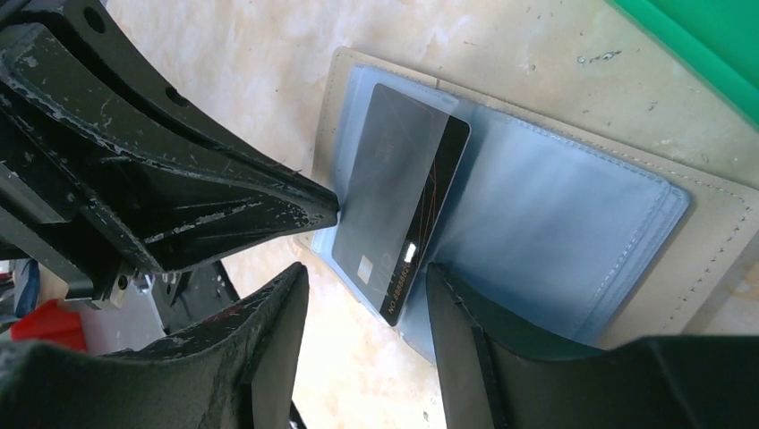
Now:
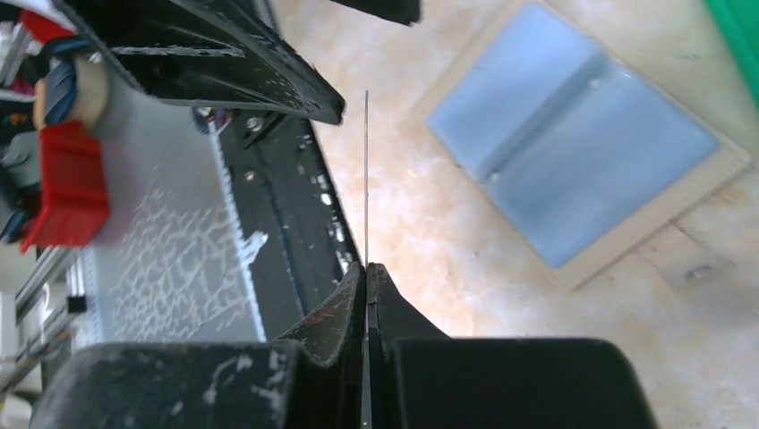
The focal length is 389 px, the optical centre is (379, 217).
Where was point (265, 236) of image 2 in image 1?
hidden
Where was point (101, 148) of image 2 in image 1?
[81, 320]
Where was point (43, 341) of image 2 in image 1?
out of view
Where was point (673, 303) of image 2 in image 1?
out of view
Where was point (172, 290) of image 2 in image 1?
out of view
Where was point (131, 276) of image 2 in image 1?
out of view
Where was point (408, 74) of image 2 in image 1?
hidden
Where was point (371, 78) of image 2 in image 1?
hidden
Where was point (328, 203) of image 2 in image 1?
hidden
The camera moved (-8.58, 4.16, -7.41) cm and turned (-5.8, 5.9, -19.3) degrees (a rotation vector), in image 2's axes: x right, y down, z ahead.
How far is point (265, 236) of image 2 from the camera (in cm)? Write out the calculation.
In image 1: hidden, so can't triangulate
Depth by eye ~ 36.1 cm
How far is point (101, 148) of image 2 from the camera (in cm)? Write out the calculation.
In image 1: (81, 320)
Lens distortion: small
With the camera's turn undone = (81, 320) rotated by (5.8, -5.9, 19.3) degrees = (3, 168)
Shift in x = 3 - 101 = -98 px
Pixels from centre = 3 - 379 = -376 px
Depth = (focal length * move right - pixels from centre * move ahead) / shift = (389 * (-8.58) - (-376) * (-7.41)) / (-98) = (-3337.62 - 2786.16) / (-98) = -6123.78 / (-98) = 62.5 cm
